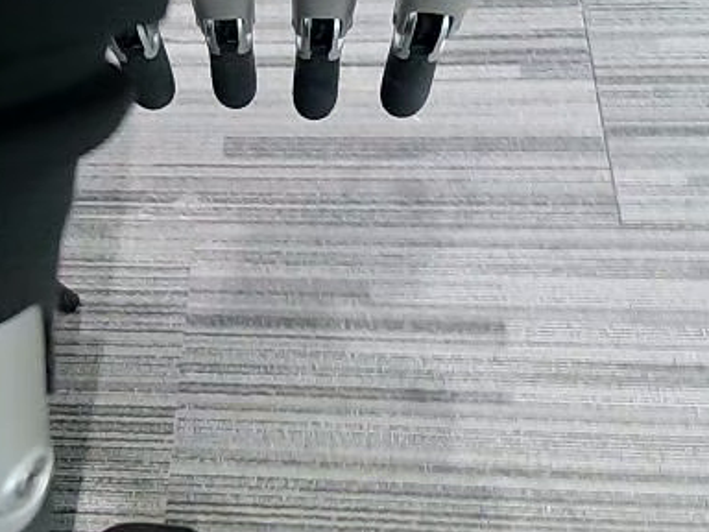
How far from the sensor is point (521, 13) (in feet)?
2.423

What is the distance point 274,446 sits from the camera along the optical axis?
0.555 metres

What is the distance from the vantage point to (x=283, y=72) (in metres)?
0.687

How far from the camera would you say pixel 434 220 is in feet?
2.117

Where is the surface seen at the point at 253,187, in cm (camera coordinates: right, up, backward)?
(-11.3, 8.8, -63.8)

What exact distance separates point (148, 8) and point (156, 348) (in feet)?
1.785

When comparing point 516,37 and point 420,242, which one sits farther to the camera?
point 516,37

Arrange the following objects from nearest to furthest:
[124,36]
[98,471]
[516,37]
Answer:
1. [124,36]
2. [98,471]
3. [516,37]

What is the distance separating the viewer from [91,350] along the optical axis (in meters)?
0.570

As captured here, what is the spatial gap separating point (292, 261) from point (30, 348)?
543 millimetres

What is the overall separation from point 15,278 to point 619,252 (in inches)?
26.09

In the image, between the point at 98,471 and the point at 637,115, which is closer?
the point at 98,471

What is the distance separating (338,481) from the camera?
552mm

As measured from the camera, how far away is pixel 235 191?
0.636m

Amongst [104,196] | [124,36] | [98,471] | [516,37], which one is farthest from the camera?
[516,37]

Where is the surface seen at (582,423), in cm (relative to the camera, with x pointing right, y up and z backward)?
(21.0, -14.7, -59.4)

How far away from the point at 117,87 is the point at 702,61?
32.24 inches

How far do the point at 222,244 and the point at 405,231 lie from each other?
19.8cm

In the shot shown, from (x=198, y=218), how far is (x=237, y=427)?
0.224 metres

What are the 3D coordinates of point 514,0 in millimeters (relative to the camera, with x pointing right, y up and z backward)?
(195, 329, -744)

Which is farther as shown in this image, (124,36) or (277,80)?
(277,80)

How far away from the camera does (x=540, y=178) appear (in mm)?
671

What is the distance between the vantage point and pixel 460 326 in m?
0.611
